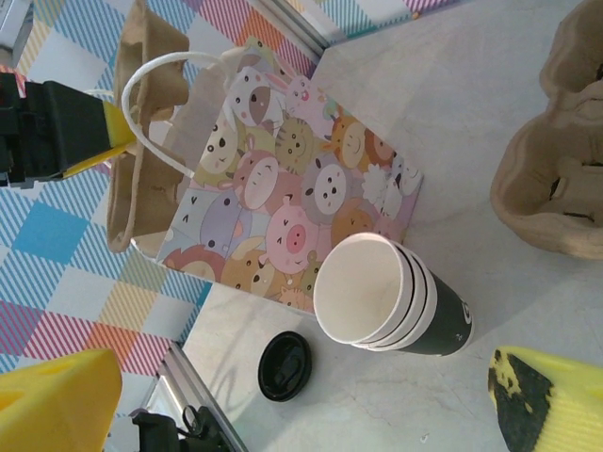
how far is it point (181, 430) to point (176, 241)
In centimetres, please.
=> 38.1 cm
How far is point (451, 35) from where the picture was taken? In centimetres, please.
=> 52.9 cm
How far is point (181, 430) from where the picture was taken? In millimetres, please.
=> 529 mm
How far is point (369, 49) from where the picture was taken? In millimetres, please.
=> 673 mm
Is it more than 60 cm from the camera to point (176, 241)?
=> nope
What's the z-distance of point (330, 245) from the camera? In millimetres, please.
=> 381 mm
